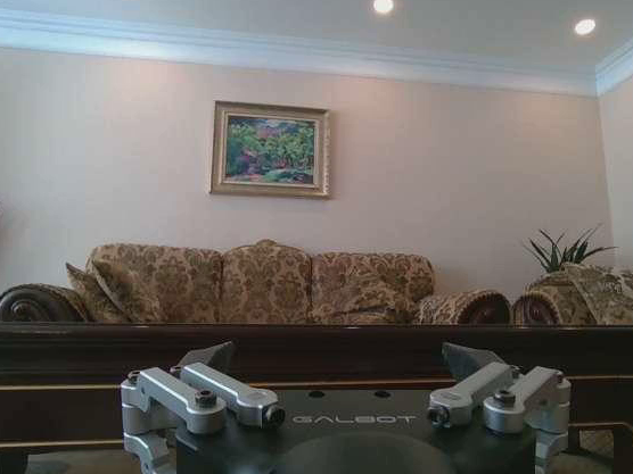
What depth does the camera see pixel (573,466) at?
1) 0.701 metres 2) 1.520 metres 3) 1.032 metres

2

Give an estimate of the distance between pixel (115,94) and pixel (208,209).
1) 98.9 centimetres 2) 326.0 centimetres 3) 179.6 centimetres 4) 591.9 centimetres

1

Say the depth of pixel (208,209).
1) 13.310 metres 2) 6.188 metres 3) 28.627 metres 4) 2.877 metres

4

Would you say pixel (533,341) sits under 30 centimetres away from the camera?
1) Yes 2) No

2

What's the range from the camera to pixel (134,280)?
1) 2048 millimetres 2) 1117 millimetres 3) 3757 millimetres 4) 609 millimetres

1

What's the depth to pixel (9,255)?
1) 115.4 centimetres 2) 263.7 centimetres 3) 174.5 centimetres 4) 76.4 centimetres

2

